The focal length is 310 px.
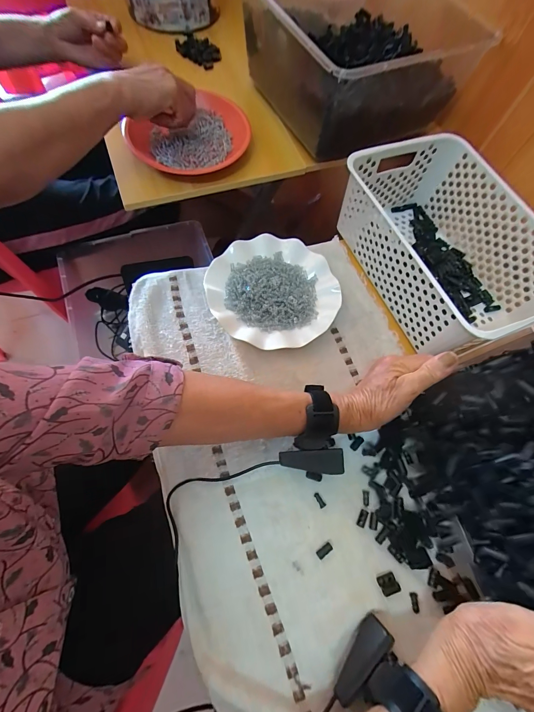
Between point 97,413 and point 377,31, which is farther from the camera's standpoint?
point 377,31

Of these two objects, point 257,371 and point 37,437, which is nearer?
point 37,437

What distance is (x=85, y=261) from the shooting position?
679 millimetres

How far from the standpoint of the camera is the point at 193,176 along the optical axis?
470 mm

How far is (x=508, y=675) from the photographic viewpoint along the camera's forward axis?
0.782 ft

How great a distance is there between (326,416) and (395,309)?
0.721 ft

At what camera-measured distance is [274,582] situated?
32.1 cm

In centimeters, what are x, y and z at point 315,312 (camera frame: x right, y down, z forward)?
(6.9, -6.2, 43.9)

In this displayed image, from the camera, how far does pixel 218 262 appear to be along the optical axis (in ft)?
1.466

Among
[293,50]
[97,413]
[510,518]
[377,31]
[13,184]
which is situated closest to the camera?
[97,413]

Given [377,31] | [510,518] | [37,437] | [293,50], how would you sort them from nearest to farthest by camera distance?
1. [37,437]
2. [510,518]
3. [293,50]
4. [377,31]

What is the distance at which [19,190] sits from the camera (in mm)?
335

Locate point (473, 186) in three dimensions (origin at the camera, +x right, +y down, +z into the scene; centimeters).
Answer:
(31.3, -25.8, 46.8)

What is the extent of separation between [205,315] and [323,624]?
377 millimetres

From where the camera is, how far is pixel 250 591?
1.039 feet

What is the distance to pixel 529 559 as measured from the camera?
0.270m

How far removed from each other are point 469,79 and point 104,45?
619mm

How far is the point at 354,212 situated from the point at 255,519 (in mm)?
448

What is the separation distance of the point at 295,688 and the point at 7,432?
341mm

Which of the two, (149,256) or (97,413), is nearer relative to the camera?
(97,413)

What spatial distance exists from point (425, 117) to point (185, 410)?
2.080 feet

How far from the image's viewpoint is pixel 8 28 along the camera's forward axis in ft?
1.745

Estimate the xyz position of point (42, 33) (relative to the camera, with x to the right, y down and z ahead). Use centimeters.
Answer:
(-37.7, -54.0, 51.6)
